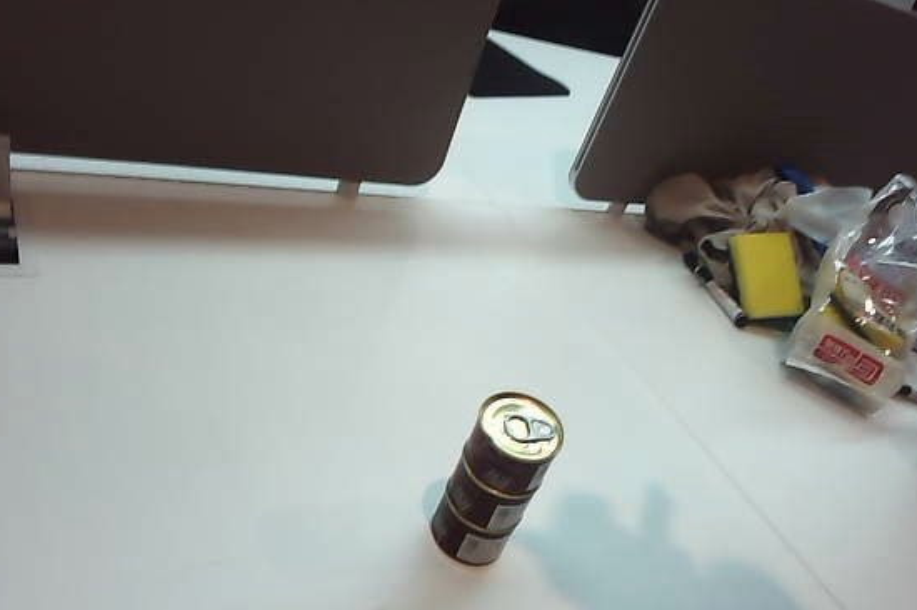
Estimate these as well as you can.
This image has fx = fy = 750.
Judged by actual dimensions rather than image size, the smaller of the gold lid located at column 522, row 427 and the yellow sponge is the gold lid.
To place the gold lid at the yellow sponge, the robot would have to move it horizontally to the right in the image.
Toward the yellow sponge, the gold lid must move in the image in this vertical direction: up.
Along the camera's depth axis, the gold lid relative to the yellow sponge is closer.
